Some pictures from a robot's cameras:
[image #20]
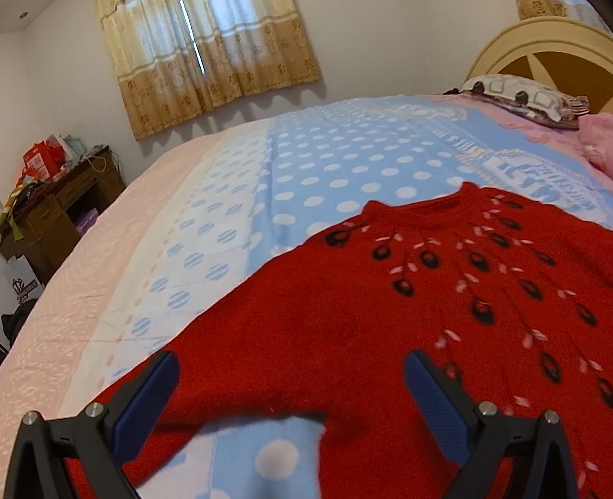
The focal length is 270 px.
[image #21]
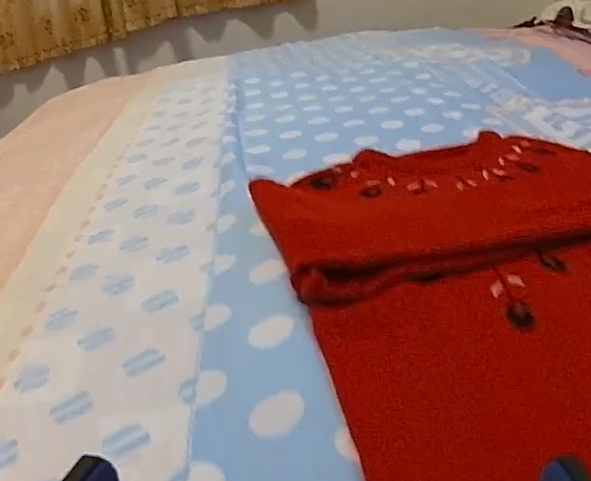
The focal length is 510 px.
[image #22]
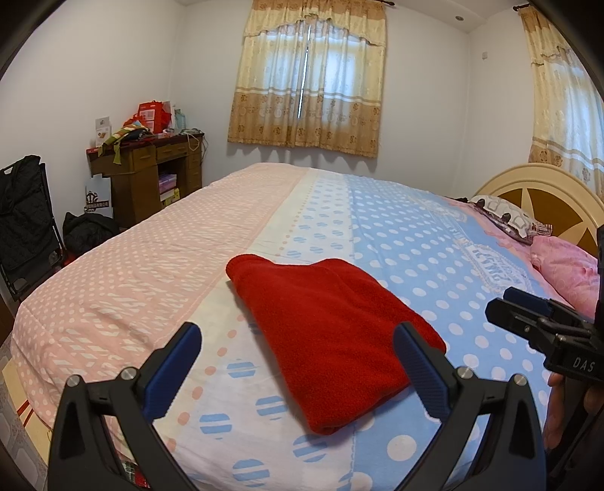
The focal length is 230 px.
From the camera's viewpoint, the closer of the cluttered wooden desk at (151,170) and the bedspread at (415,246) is the bedspread.
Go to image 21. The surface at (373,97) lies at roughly 77.6 cm from the camera.
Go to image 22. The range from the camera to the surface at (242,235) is 51.1 cm.
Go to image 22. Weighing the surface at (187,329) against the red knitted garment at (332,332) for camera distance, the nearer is the surface at (187,329).
